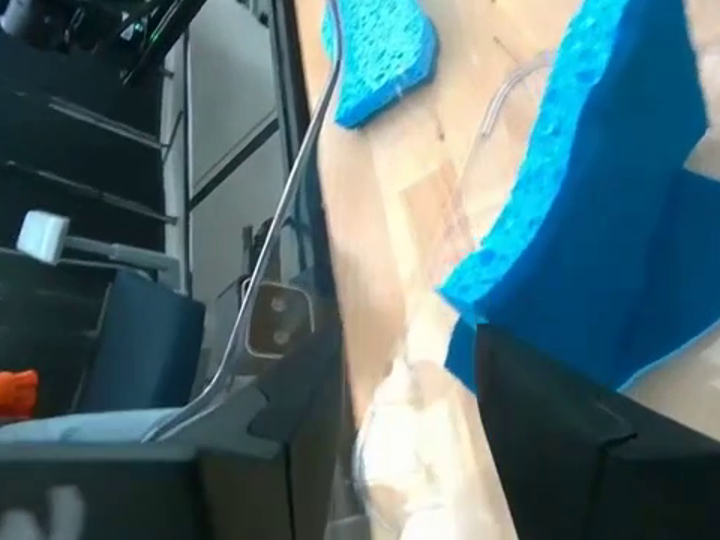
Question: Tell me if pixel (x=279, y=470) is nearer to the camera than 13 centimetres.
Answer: Yep.

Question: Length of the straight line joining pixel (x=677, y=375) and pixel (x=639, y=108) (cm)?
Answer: 9 centimetres.

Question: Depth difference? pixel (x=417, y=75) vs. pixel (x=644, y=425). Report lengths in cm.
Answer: 20 centimetres.

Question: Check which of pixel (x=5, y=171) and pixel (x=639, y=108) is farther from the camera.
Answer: Pixel (x=5, y=171).

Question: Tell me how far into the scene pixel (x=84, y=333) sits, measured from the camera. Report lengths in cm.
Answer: 136 centimetres.

